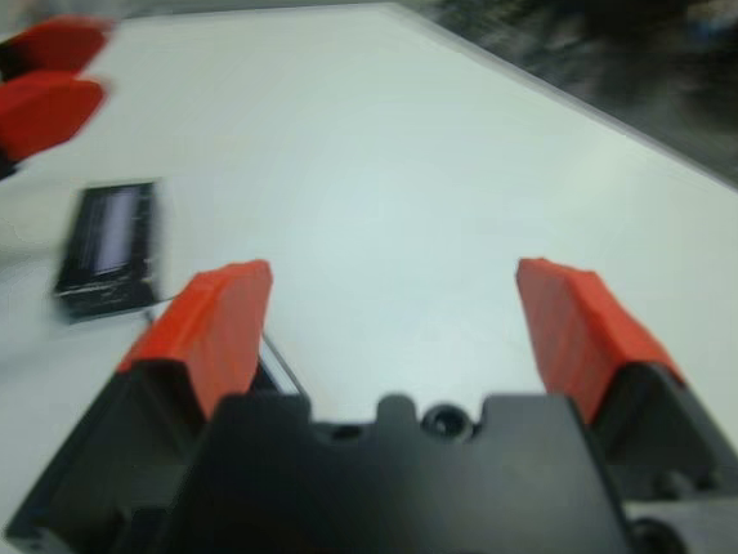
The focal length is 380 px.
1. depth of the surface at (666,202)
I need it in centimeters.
41.8 centimeters
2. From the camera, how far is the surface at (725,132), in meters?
2.399 meters
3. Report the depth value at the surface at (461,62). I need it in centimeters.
70.9 centimeters
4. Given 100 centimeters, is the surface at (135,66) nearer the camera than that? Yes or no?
Yes
